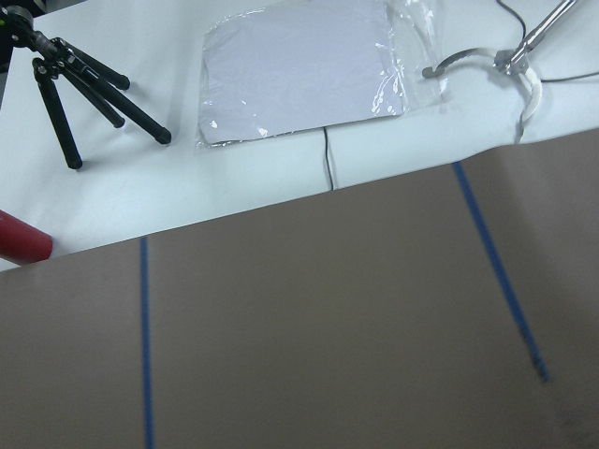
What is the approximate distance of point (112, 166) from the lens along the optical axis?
628 millimetres

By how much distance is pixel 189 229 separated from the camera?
19.88 inches

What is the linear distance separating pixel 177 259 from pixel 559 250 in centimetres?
39.6

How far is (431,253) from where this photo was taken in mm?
437

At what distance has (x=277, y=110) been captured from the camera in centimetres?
59.2

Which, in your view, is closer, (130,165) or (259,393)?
(259,393)

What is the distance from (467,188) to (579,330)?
0.17m

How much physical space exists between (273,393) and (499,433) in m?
0.20

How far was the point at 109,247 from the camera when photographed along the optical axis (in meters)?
0.52

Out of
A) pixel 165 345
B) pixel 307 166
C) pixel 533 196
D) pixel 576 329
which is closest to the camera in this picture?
pixel 576 329

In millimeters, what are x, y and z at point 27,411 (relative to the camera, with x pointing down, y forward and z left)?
(203, 476, 300)

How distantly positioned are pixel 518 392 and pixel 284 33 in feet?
1.79

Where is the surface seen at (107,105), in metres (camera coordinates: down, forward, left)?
(-0.171, 0.608, 0.270)

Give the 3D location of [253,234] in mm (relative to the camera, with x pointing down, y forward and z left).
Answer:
(8, 487, 52)

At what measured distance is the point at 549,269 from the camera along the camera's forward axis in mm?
408

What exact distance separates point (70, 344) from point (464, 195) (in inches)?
18.22

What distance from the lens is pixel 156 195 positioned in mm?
591

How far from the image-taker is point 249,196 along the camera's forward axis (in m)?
0.56

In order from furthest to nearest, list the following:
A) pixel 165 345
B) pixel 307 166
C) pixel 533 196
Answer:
1. pixel 307 166
2. pixel 165 345
3. pixel 533 196

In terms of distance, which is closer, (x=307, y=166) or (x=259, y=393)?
(x=259, y=393)

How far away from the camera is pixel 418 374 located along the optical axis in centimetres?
40.3

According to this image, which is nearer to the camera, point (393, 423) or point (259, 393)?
point (393, 423)

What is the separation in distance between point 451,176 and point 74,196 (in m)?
0.51
